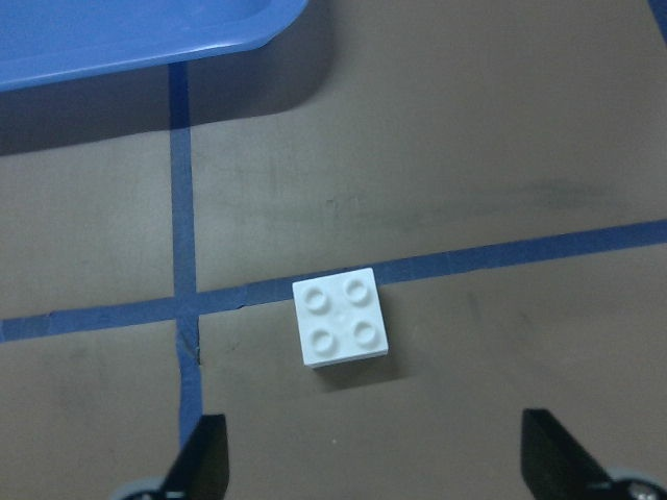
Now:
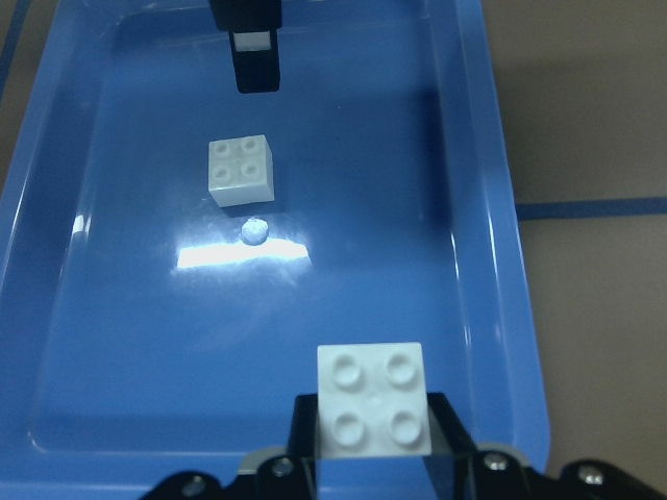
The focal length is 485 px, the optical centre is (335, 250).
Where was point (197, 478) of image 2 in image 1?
on the gripper
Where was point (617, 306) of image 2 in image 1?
out of view
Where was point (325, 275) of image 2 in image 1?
out of view
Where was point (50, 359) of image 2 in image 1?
out of view
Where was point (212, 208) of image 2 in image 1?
out of view
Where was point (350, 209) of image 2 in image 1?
out of view
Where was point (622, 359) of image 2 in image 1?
out of view
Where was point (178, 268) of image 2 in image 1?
out of view
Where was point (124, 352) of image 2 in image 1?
out of view
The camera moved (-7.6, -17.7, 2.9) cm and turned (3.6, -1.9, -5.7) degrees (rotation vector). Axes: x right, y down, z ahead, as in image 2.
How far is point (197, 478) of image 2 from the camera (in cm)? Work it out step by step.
Match in image 1: it moves with the camera, so can't triangulate
Depth by eye: about 10.7 cm
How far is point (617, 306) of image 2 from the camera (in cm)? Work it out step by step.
Match in image 1: out of view, so can't triangulate
Depth by eye: about 24.1 cm
